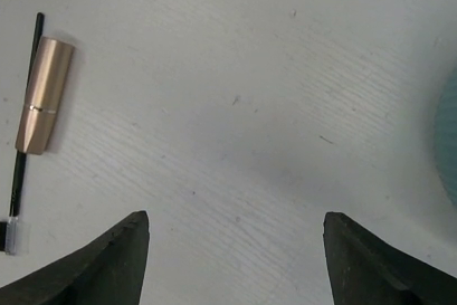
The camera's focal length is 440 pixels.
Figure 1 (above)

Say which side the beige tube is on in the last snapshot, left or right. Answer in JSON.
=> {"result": "left"}
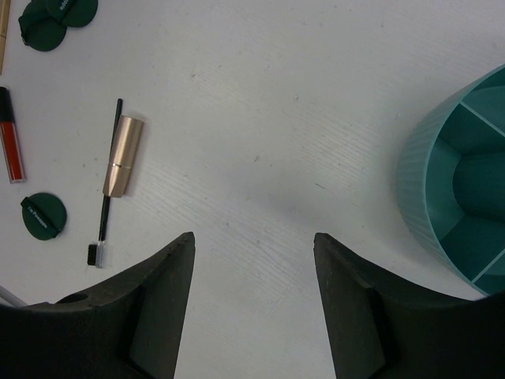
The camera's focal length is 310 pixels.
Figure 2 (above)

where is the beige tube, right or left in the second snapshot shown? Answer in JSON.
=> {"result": "left"}
